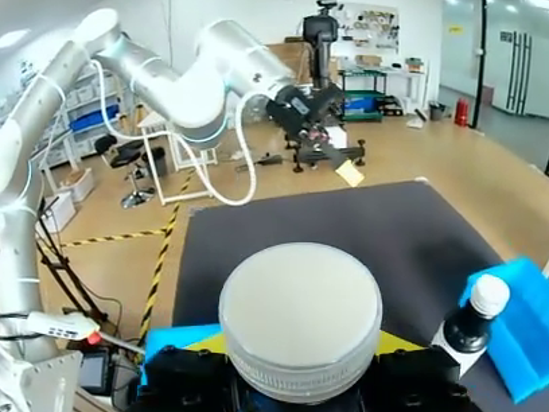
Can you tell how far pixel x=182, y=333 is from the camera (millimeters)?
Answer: Approximately 355 mm.
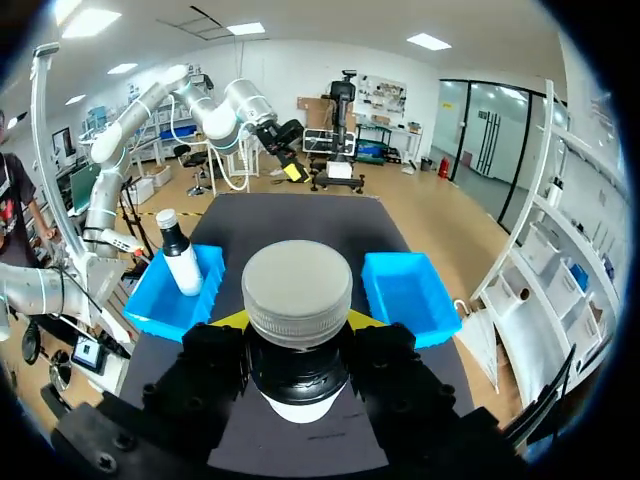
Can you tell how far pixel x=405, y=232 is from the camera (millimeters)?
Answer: Approximately 2064 mm.
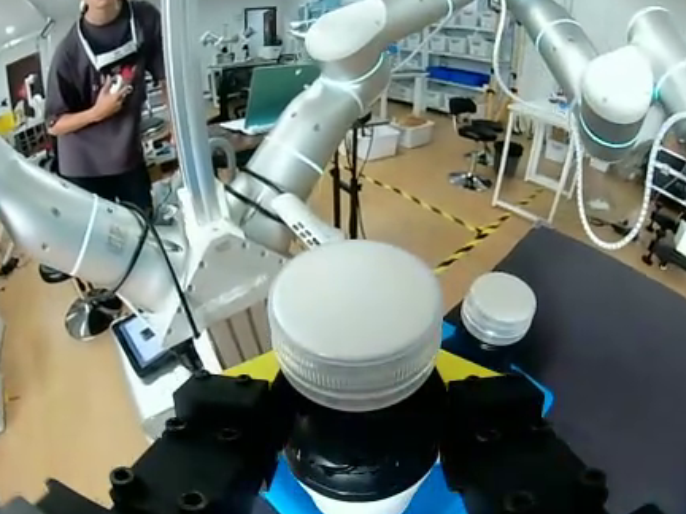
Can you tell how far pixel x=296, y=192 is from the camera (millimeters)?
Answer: Approximately 542 mm.
